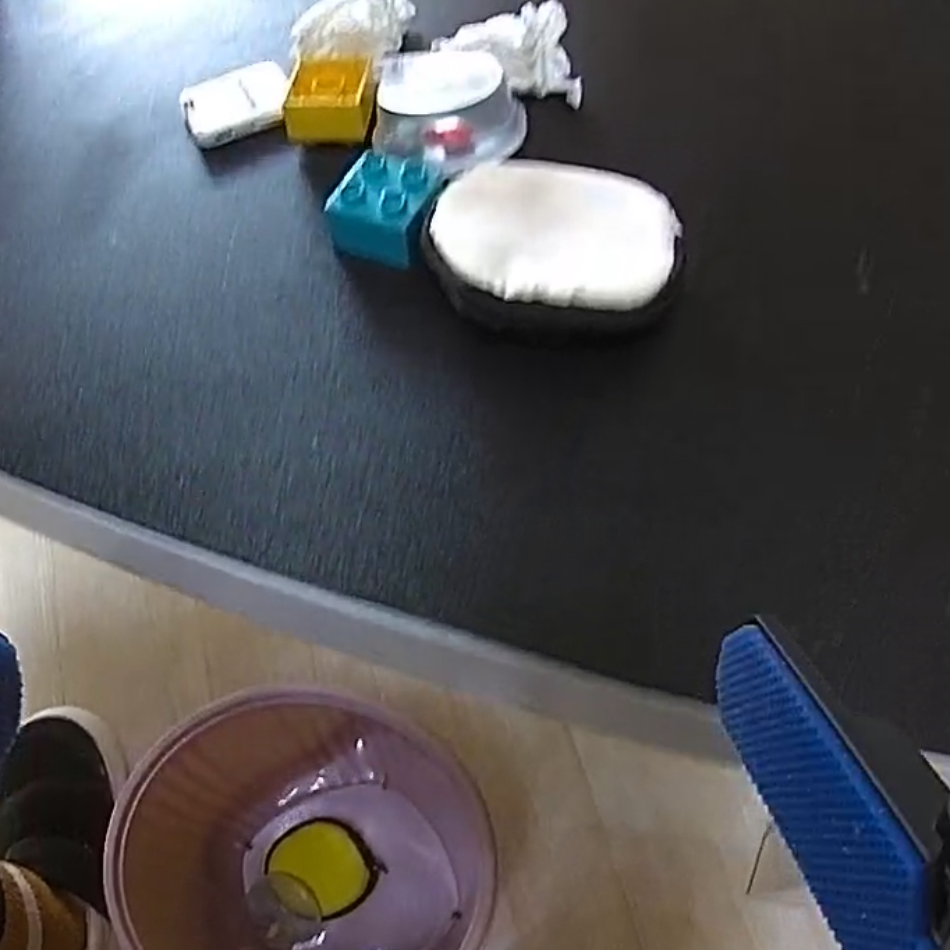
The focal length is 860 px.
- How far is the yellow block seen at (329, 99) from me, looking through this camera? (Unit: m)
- About 0.327 m
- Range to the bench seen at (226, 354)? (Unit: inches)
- About 11.1 in
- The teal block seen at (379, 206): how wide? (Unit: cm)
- About 3.3 cm
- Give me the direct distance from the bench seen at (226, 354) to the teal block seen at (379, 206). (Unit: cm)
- About 7.1 cm
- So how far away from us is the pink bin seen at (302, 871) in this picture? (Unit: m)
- About 0.547 m
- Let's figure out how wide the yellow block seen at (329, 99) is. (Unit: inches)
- About 1.4 in
